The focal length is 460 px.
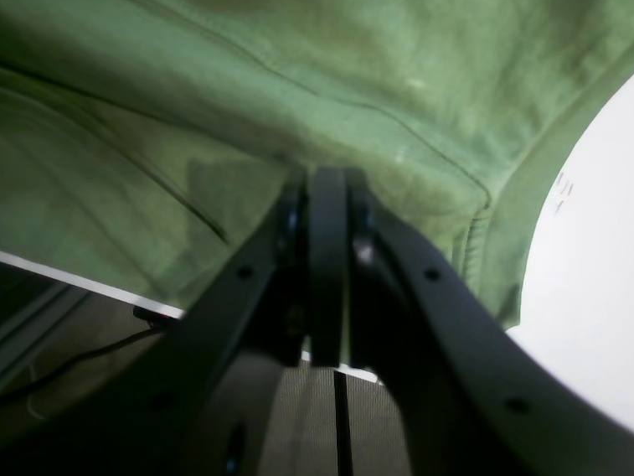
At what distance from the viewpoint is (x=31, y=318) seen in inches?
11.20

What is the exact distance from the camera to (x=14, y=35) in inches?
5.34

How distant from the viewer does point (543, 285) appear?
0.697 feet

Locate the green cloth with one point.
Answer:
(268,61)

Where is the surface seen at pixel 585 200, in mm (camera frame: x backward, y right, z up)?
(-200, 120, 17)

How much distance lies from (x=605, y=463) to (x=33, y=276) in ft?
1.055

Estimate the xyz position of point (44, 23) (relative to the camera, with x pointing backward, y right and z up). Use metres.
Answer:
(-0.135, -0.078, 0.062)

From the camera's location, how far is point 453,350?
0.062 meters

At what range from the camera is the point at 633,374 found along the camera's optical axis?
23.1cm

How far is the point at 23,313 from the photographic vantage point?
0.900ft

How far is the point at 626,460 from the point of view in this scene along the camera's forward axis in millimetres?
47

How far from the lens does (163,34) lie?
13.8cm

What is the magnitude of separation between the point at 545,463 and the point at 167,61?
5.36 inches
